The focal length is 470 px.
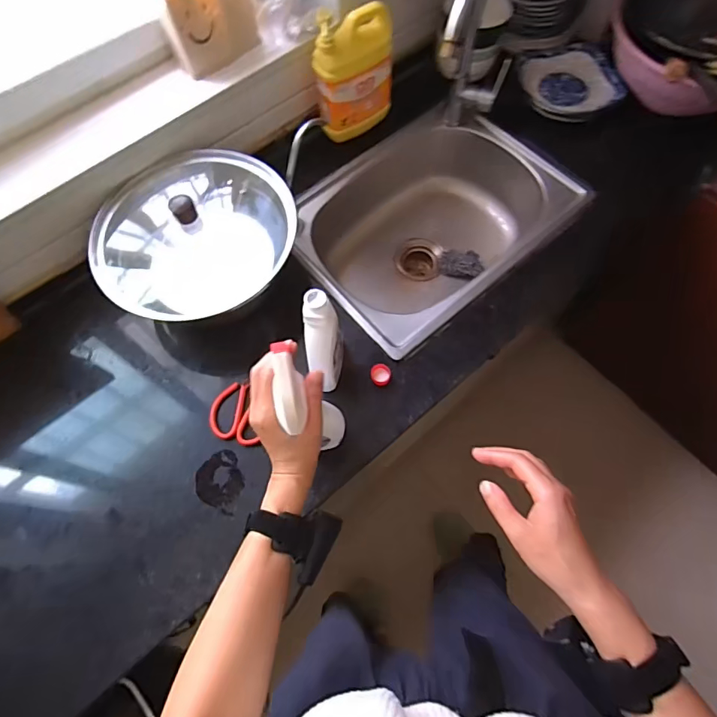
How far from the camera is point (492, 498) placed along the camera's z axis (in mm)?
435

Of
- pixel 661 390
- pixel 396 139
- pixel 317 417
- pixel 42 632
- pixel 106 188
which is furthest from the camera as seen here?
pixel 661 390

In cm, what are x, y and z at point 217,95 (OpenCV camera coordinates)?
(-24.2, -45.0, 78.4)

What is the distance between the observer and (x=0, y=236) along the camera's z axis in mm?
703

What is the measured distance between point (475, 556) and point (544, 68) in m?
0.991

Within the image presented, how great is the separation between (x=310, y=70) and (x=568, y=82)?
528 millimetres

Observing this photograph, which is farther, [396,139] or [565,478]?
[565,478]

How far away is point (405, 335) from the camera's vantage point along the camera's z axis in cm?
78.3

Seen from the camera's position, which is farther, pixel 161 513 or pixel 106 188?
pixel 106 188

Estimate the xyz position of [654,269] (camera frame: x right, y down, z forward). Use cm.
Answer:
(76.1, -22.9, 121.6)

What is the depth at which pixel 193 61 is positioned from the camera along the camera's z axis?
750 millimetres

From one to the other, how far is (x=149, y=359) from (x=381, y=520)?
97.0 centimetres

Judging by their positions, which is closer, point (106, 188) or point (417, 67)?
point (106, 188)

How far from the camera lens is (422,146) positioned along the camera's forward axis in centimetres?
92.7

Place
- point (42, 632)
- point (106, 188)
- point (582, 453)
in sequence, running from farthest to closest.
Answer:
point (582, 453) > point (106, 188) > point (42, 632)

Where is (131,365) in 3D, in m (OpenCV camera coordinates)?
(-0.775, 0.022, 1.597)

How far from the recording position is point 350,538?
169.0 centimetres

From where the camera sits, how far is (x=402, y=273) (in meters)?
1.018

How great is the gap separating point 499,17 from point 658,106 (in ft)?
1.110

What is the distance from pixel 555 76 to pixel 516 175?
241mm

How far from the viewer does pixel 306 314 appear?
0.600 m

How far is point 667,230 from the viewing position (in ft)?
3.786

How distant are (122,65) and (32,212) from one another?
28.2 cm
